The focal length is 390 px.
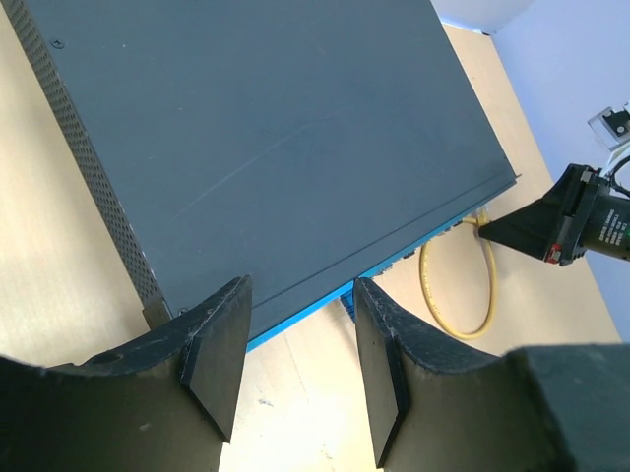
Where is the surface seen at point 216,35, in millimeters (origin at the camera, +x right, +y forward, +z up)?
(-69, 257, 139)

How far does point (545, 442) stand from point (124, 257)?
224 millimetres

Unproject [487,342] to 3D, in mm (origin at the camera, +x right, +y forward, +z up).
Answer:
(182, 409, -108)

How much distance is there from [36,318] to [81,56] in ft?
0.453

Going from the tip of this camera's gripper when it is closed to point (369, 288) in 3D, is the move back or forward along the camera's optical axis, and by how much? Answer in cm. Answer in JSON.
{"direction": "back", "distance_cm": 2.3}

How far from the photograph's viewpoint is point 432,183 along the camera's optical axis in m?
0.359

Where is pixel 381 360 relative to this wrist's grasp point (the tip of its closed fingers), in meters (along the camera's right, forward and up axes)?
(0.020, -0.065, -0.010)

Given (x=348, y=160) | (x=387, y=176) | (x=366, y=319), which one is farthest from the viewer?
(x=387, y=176)

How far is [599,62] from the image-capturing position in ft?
1.953

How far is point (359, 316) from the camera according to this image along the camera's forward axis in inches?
4.91

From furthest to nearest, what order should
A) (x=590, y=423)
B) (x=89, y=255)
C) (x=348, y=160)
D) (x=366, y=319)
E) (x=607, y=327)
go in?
(x=607, y=327), (x=348, y=160), (x=89, y=255), (x=366, y=319), (x=590, y=423)

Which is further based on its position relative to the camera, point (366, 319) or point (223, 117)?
point (223, 117)

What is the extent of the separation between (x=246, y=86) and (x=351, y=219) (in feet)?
0.387

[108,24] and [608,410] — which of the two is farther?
[108,24]

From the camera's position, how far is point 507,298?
45.7 centimetres

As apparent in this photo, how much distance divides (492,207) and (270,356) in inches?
14.71

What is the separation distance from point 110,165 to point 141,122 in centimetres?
3.2

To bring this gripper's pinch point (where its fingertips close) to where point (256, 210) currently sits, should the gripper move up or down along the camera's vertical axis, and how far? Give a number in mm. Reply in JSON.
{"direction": "up", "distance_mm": 35}

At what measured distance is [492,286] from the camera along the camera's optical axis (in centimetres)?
44.3

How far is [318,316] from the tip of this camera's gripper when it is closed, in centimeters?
14.9

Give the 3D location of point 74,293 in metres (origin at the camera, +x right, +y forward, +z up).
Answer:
(-0.131, 0.205, -0.028)

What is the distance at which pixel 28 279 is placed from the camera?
195 millimetres

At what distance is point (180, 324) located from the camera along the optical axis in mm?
95

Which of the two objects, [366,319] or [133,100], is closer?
[366,319]

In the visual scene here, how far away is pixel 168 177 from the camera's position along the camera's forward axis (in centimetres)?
21.0

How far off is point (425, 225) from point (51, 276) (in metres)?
0.271

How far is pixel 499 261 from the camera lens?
471mm
